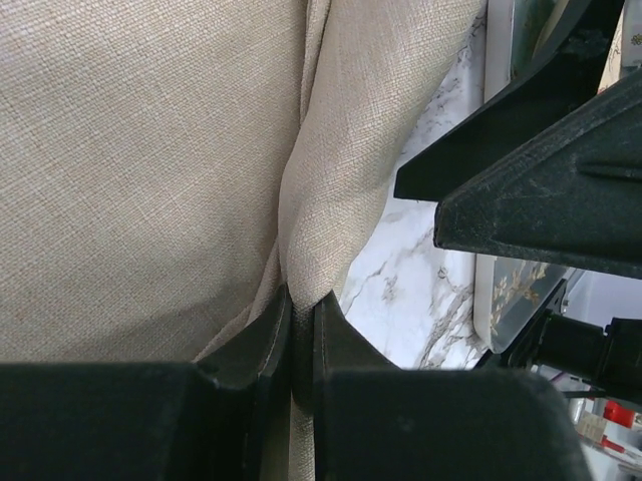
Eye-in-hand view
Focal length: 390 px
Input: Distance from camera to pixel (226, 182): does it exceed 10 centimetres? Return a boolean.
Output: true
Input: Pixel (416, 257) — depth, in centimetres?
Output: 23.8 centimetres.
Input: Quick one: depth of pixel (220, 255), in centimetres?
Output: The camera is 13.8 centimetres from pixel (220, 255).
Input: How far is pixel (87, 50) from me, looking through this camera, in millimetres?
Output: 98 millimetres.
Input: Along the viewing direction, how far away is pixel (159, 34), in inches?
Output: Approximately 4.3 inches.
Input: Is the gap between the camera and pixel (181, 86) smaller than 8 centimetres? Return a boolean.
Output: false
